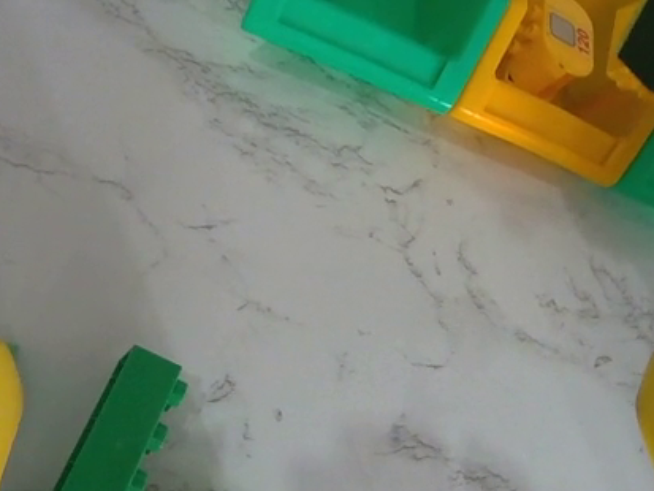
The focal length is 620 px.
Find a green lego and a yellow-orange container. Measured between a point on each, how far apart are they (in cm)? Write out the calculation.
Green lego: pixel (100, 475), depth ≈ 19.6 cm
Yellow-orange container: pixel (551, 91), depth ≈ 37.0 cm
Offset in the image plane ≈ 25.6 cm
Depth offset = 37.0 - 19.6 = 17.4 cm
Straight-line distance = √(offset in the image plane² + depth offset²) = √(25.6² + 17.4²) = 31.0 cm
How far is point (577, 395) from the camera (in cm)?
33.5
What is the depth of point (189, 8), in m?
0.325
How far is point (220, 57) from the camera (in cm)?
32.1
